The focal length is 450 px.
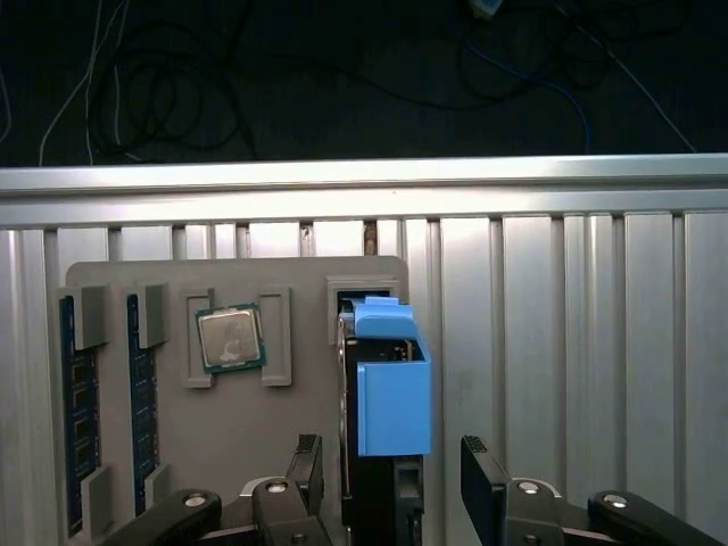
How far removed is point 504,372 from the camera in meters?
0.29

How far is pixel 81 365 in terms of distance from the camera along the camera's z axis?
0.26 metres

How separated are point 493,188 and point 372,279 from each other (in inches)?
3.87

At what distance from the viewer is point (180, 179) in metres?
0.28

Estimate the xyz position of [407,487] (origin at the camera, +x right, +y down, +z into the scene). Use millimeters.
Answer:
(13, 60, 130)

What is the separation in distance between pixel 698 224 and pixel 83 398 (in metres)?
0.39

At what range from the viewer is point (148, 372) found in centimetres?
26.2

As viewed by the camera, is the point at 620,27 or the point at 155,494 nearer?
the point at 155,494

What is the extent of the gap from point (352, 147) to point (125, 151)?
55.3 centimetres

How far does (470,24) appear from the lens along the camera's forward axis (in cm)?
111.1

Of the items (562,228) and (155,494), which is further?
(562,228)

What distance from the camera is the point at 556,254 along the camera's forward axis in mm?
287

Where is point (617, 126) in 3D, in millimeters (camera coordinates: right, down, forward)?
(644, -389, 1135)

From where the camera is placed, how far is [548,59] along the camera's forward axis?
1123mm

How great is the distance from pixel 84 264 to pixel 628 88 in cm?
129.7

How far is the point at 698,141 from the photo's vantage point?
114.4cm

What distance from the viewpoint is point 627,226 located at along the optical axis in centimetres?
28.7

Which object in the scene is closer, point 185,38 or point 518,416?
point 518,416

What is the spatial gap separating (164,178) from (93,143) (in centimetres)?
101.0

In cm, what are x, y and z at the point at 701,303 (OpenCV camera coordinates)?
(22.0, 1.6, 29.0)

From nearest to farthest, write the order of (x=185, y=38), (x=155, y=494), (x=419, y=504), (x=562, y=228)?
(x=419, y=504)
(x=155, y=494)
(x=562, y=228)
(x=185, y=38)

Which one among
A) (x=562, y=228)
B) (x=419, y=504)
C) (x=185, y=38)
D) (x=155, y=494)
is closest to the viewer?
(x=419, y=504)

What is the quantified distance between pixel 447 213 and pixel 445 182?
1.9 centimetres
